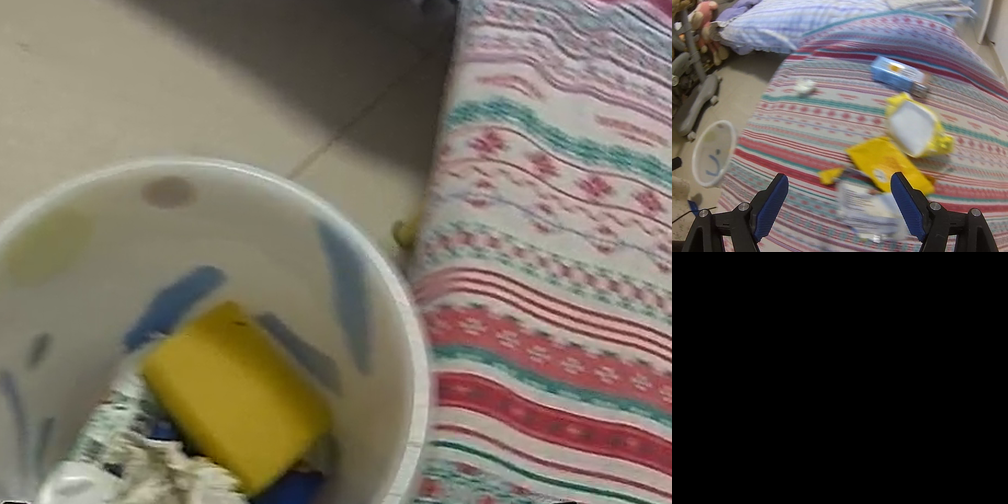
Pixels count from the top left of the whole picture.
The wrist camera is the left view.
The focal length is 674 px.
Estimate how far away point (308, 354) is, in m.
0.32
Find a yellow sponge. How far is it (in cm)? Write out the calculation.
Location: (233, 401)
Edge pixels: (172, 333), (301, 466)
Size in the image = sqrt((301 - 172)^2 + (466 - 333)^2) = 185 px
Real size ≈ 8.6 cm
Depth = focal length * real size / size in the image = 674 * 8.6 / 185 = 31.3 cm
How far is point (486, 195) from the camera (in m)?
0.26
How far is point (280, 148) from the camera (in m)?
0.64
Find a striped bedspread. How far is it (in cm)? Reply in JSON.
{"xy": [645, 357], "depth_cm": 23.3}
